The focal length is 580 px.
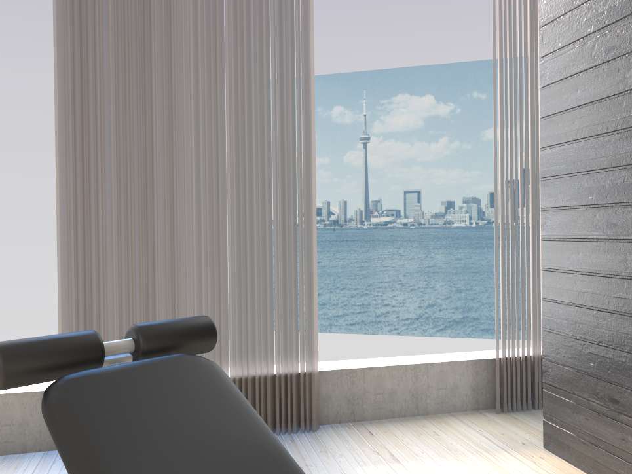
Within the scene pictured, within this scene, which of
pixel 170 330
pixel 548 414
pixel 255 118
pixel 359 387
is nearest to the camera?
pixel 170 330

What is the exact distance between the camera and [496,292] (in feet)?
9.53

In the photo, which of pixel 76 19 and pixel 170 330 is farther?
pixel 76 19

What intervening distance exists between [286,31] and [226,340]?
4.74ft

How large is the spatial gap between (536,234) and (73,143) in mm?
2250

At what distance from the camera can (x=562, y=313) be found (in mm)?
2309

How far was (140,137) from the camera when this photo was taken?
251cm

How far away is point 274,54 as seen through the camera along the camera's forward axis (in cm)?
265

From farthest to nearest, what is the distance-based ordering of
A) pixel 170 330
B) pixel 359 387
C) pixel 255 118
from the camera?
pixel 359 387
pixel 255 118
pixel 170 330

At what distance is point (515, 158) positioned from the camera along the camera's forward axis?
2.93 metres

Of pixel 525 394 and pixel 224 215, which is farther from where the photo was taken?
pixel 525 394

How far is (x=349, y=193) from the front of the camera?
3264 cm

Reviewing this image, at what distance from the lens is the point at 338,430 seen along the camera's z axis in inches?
107

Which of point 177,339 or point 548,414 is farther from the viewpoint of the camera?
point 548,414

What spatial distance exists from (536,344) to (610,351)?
91cm

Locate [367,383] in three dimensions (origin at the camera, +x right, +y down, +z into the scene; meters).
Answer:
(0.25, 0.71, 2.83)

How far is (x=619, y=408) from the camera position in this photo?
6.63ft

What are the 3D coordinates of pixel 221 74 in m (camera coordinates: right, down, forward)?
(-0.42, -0.73, 2.60)

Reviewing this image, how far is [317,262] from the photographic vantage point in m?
33.2

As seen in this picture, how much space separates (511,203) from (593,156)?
2.68ft

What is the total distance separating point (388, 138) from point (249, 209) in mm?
30107

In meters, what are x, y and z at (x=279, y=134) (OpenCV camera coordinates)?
(-0.16, -0.47, 2.64)

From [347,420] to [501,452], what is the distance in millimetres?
740
